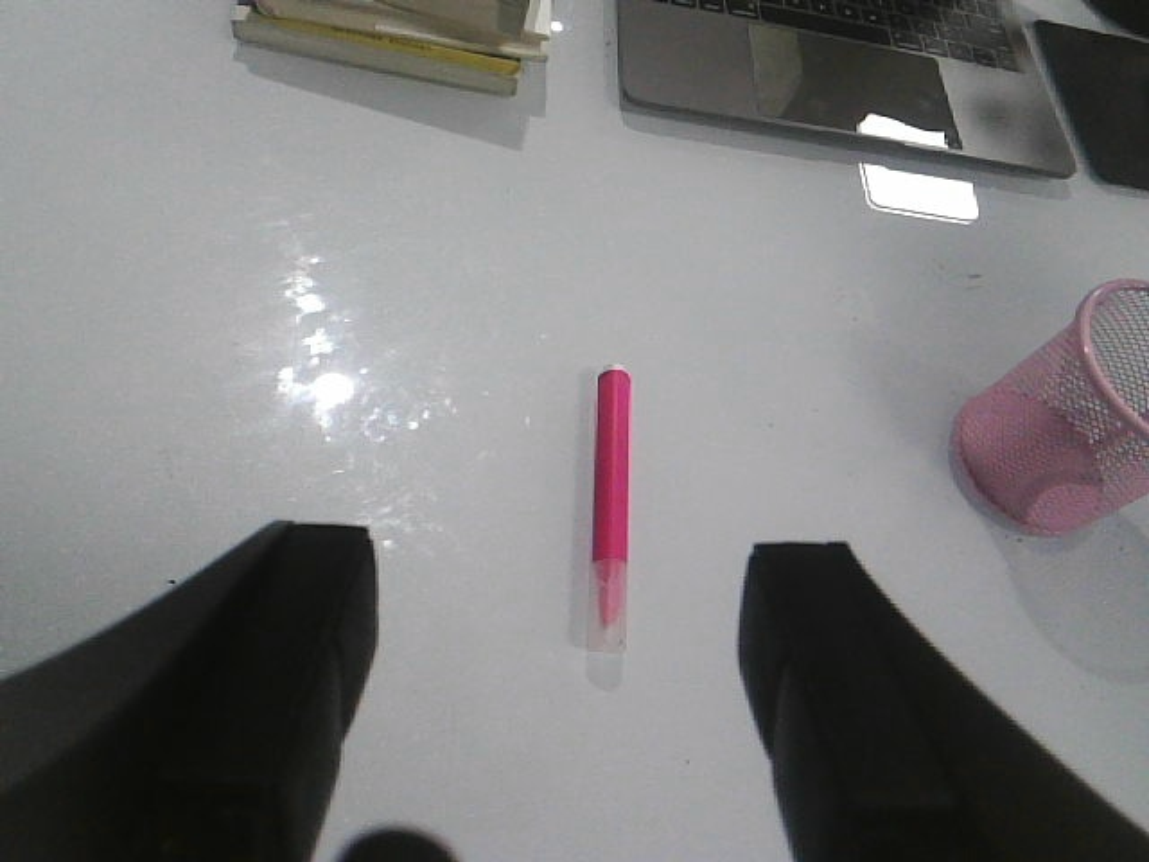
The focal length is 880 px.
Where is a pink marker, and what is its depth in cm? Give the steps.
Pixel: (613, 430)
Edge pixels: (607, 651), (615, 367)
Size in the image = sqrt((615 - 607)^2 + (651 - 367)^2) = 284 px
Physical size: about 12.7 cm
Distance from the camera = focal length * physical size / size in the image = 880 * 12.7 / 284 = 39.4 cm
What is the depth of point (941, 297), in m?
0.502
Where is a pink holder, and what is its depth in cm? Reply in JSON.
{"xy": [1051, 444], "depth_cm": 39.4}
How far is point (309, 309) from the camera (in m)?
0.407
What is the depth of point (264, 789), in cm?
7.4
